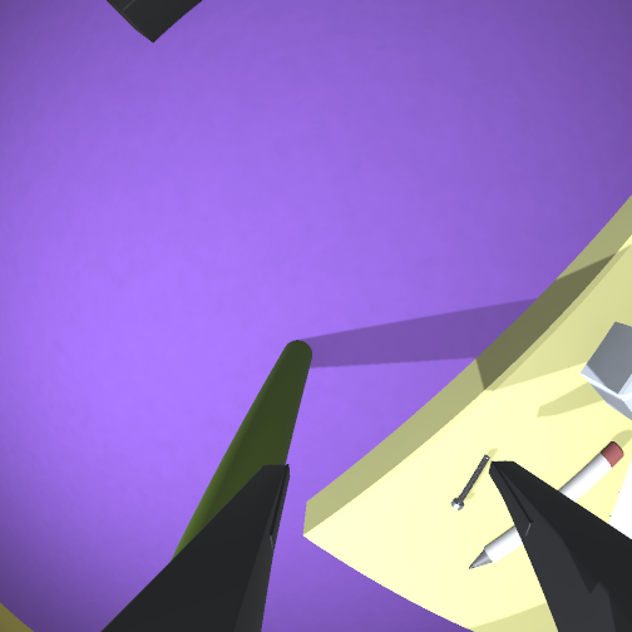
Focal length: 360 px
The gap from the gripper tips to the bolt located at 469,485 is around 45 millimeters.
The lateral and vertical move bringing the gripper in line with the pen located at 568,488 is 89 millimeters right and 30 millimeters down.
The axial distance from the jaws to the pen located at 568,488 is 15 millimeters.
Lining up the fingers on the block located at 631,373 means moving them 89 millimeters right and 34 millimeters up.
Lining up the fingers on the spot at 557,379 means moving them 72 millimeters right and 23 millimeters up.
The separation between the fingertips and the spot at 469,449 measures 41 millimeters.
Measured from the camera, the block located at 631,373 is 103 millimeters away.
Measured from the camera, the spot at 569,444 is 140 millimeters away.
